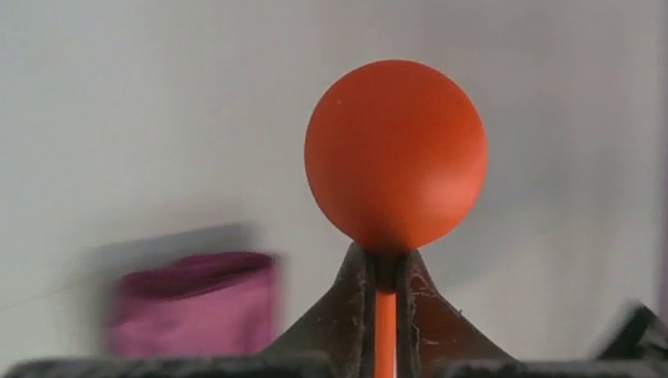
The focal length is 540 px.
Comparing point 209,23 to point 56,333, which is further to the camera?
point 209,23

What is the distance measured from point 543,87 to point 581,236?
0.20 m

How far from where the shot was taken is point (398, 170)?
0.11m

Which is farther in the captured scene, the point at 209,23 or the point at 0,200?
the point at 209,23

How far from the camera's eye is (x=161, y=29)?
0.30m

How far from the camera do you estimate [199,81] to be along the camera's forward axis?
0.31m

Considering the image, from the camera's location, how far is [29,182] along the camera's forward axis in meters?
0.27

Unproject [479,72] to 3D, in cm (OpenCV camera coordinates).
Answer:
(13.0, -10.4, 47.2)

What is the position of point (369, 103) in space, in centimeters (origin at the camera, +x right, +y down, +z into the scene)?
(0.8, -1.8, 11.5)

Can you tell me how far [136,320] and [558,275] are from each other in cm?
47.7

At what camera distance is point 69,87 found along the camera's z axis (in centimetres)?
27.3

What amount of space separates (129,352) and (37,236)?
7.2 cm

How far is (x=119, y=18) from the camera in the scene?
0.929 ft

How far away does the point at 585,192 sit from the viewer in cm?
62.4

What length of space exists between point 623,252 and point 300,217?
0.56 meters

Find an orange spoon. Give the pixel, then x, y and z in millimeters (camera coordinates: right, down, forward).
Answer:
(396, 153), at (13, -7, 112)

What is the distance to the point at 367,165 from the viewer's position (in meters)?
0.11

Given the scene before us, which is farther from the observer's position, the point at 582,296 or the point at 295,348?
the point at 582,296
